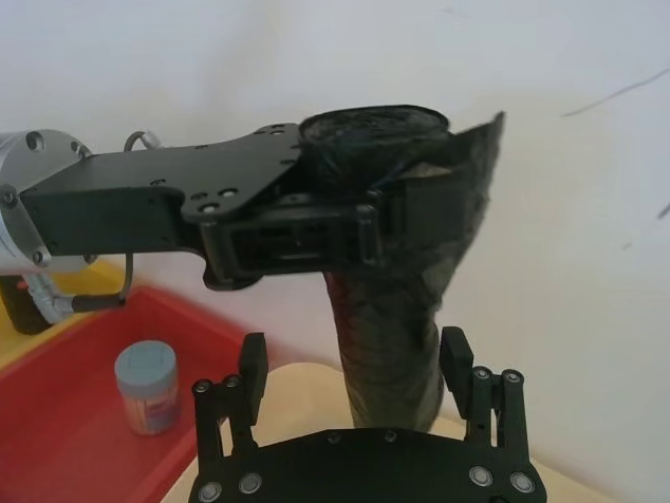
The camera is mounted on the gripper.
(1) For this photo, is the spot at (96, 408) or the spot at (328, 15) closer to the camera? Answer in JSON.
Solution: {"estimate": "spot at (328, 15)"}
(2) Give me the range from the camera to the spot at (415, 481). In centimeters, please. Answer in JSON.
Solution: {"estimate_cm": 9.8}
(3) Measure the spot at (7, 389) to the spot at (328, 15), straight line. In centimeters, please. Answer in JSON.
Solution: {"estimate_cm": 38.9}
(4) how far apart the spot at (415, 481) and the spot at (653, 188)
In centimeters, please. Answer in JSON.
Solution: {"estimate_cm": 22.7}
